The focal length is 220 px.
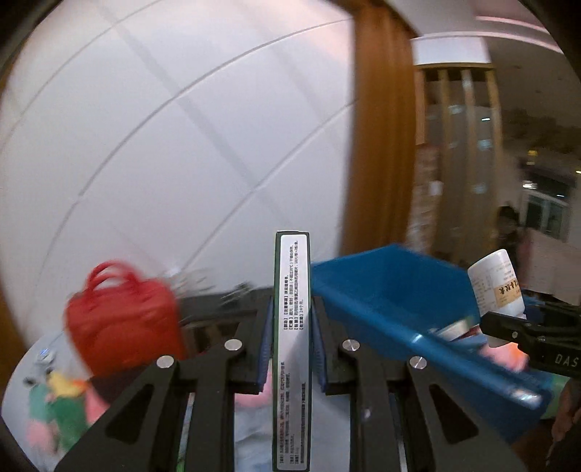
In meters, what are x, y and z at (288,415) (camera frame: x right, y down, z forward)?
(0.000, 0.081, 0.083)

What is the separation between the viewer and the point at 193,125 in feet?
1.79

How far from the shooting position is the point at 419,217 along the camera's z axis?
1.21 metres

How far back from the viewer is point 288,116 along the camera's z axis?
71.2 centimetres

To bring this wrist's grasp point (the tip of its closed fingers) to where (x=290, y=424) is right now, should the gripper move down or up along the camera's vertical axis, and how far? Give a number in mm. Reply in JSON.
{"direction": "down", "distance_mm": 51}

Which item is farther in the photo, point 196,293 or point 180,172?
point 196,293

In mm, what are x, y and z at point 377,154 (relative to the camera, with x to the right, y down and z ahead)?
(393, -398, 875)

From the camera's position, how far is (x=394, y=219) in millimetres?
1024

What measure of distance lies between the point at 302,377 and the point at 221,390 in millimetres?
50

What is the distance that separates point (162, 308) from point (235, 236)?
386 millimetres

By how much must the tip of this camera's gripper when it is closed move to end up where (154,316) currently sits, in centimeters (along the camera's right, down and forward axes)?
(-27.3, 11.1, 24.7)

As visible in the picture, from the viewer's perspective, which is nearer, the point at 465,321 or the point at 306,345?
the point at 306,345

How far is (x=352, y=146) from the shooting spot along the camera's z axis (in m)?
0.89

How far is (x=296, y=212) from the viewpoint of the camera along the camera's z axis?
85.5 cm

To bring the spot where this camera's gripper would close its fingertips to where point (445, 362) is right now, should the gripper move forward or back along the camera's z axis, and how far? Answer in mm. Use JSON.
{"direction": "forward", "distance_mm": 78}

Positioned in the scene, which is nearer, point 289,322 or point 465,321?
point 289,322

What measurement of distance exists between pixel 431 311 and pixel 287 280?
644 millimetres

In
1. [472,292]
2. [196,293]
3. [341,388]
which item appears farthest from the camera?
[196,293]

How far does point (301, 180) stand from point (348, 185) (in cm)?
24.3

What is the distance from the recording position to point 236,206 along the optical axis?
709 millimetres

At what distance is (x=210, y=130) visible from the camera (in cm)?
58.1

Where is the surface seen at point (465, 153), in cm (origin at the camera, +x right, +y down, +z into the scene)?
(124.5, -64.1, 110.3)

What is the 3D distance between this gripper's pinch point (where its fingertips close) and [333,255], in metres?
0.94

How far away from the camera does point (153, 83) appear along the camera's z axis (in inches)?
16.76

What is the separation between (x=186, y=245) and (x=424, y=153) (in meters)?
1.39

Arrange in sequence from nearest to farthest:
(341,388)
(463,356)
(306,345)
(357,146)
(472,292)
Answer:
(341,388)
(306,345)
(463,356)
(472,292)
(357,146)

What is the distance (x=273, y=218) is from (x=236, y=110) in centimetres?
40.2
